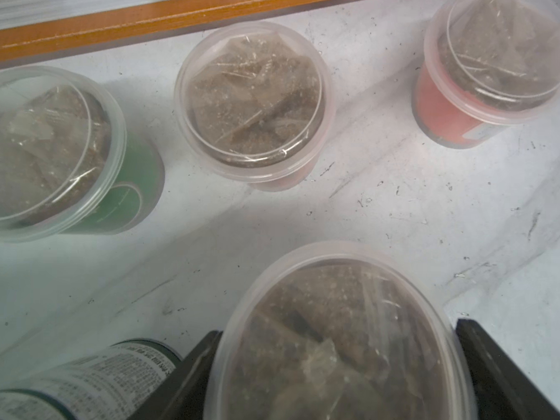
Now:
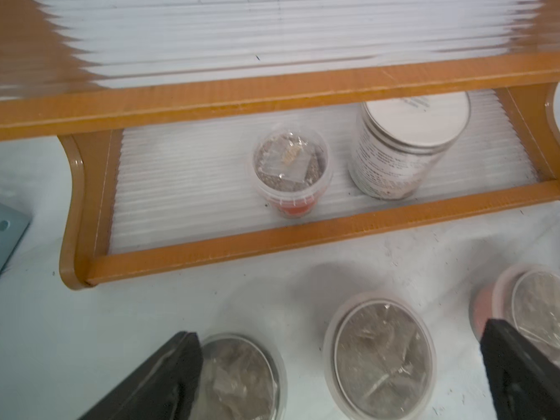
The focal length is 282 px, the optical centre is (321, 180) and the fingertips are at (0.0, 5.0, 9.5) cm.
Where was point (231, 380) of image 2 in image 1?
[37, 121]
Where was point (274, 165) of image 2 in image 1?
out of view
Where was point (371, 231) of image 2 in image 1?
out of view
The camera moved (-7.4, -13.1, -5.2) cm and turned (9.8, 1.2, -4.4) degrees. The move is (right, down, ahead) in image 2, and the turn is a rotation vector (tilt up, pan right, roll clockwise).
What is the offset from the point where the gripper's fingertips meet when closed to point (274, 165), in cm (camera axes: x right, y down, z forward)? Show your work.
Same point in image 1: out of view, so can't triangulate
Depth ≈ 22.6 cm
Right of the camera = (x - centre x) * depth / focal length = (274 - 321) * 22.6 / 282 = -3.8 cm
Down from the camera = (y - centre y) * depth / focal length = (165 - 180) * 22.6 / 282 = -1.2 cm
Offset = (right, down, depth) - fingertips = (-3.8, -1.2, 22.6) - (0.0, 5.0, 9.5) = (-3.8, -6.2, 13.1) cm
Between the fingers? no
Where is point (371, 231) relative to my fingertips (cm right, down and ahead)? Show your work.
Same point in image 1: out of view, so can't triangulate
Depth ≈ 26.9 cm
Right of the camera ≈ 4.7 cm
Down from the camera ≈ 4.6 cm
Offset = (right, down, depth) - fingertips = (4.7, 4.6, 26.9) - (0.0, 5.0, 9.5) = (4.7, -0.4, 17.4) cm
Between the fingers? no
